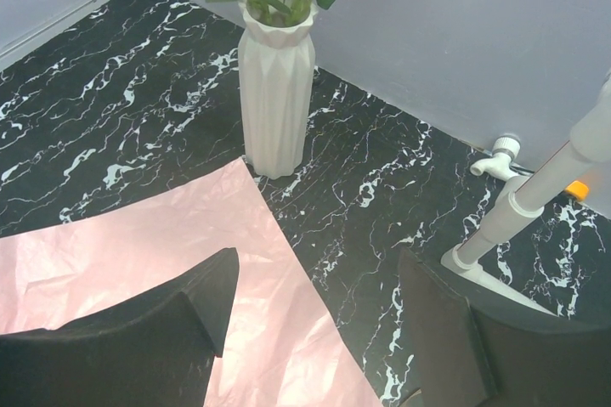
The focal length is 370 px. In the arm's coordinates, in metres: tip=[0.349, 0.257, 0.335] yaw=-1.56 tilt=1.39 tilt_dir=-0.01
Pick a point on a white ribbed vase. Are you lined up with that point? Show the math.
White ribbed vase: pixel (275, 51)
Spot straight below the gripper: (288, 357)
Offset right in the picture: about -0.027 m
Offset up in the picture: about 0.235 m
Picture right, in the arm's axes = (cos(yaw), sin(yaw)) = (cos(-1.56), sin(-1.56)) = (0.011, -1.000)
Picture up, in the arm's axes = (-sin(yaw), cos(yaw)) = (1.000, 0.011)
Move = offset right * picture right + offset up * picture up = -0.027 * (0.011, -1.000) + 0.235 * (1.000, 0.011) = (0.235, 0.030) m
Goal = tip + move = (0.349, 0.257) + (0.235, 0.030) = (0.584, 0.287) m
Length of the move = sqrt(0.235^2 + 0.030^2) = 0.237 m
Lined up (within 0.02 m)? 0.237 >= 0.02, so no
